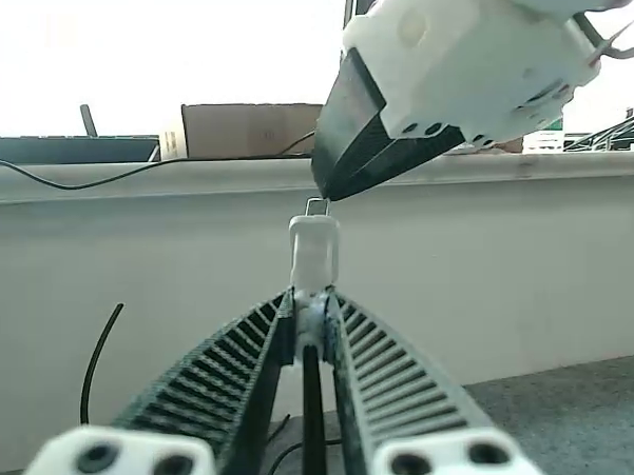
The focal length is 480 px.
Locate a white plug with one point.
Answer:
[314,249]

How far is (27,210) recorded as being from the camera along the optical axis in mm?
405

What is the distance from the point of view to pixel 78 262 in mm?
422

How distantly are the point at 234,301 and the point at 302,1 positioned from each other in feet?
1.31

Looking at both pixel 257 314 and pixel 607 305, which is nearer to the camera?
pixel 257 314

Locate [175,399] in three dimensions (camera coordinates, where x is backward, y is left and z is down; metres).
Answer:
(-0.087, 0.026, 0.030)

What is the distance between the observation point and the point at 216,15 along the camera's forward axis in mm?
588

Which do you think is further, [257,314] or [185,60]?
[185,60]

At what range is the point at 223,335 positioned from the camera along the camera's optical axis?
0.11 m

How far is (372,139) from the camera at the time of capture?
0.16m

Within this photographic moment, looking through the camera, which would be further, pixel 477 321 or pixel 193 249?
pixel 477 321

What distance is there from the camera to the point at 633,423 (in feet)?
1.46

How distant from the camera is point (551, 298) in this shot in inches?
23.32

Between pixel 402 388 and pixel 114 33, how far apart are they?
1.964ft

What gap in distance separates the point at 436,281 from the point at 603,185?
26.5 cm

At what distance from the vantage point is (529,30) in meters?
0.13

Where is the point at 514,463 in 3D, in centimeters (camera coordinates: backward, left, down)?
(-7.1, -2.9, 3.4)

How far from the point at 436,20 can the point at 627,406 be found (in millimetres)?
501
